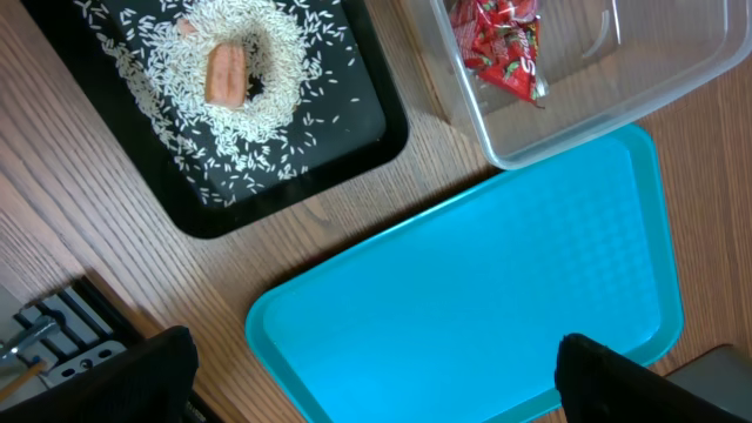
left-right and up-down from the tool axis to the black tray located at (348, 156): 24 millimetres left, 25 millimetres down
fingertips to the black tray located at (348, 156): 235 millimetres
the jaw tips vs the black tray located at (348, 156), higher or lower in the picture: lower
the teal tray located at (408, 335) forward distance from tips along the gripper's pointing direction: 224 millimetres
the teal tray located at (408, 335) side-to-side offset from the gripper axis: 31 millimetres right
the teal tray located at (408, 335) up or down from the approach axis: down
